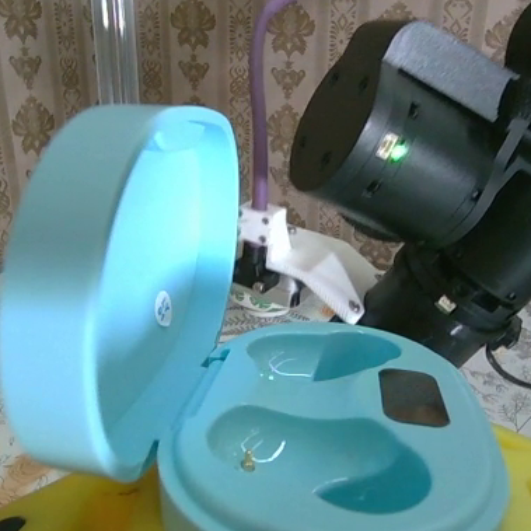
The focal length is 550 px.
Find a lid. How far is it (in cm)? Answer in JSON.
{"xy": [84, 374], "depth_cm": 5.0}
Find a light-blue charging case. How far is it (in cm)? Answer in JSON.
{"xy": [93, 286], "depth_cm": 4.7}
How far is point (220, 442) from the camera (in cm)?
6.3
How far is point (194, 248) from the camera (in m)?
0.091
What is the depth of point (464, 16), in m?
0.647
